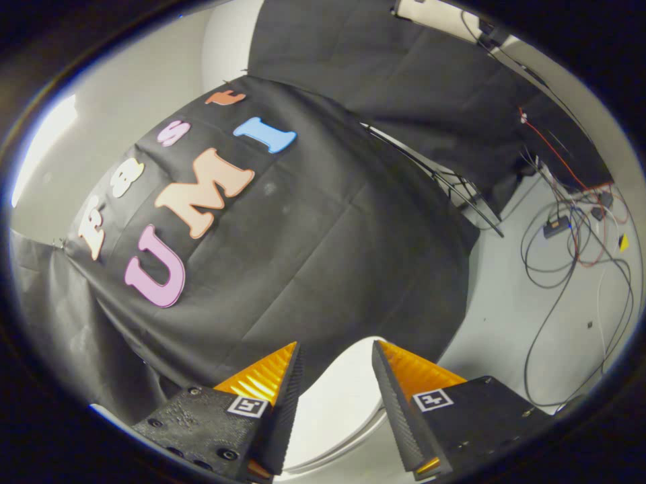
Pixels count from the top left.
**Question:** From the camera's point of view, is the spot at (400, 115) more than 1200 mm away? True or false?
**Answer:** False.

**Question:** What's the camera's distance to the pale grey floor at (494, 316) in mm? Tell me briefly.
**Answer:** It's 455 mm away.

**Question:** How far does the black cloth booth wall at (306, 235) sit from the pale grey floor at (494, 316) in mm? Tell me briefly.
**Answer:** roughly 661 mm

**Question:** distance from camera to the spot at (204, 162) in mm? Tell me briefly.
**Answer:** It's roughly 747 mm from the lens.

**Question:** Which of these two is further from the camera: the spot at (391, 105), the black cloth booth wall at (306, 235)? Tell me briefly.
**Answer:** The farther one is the spot at (391, 105).

**Question:** Which is farther away in this picture, the spot at (490, 261) or the spot at (194, 111)? Tell me briefly.
**Answer:** The spot at (194, 111) is deeper.

**Question:** distance camera the spot at (472, 195)
Give it in mm. Tell me briefly.
**Answer:** The camera is 1010 mm from the spot at (472, 195).

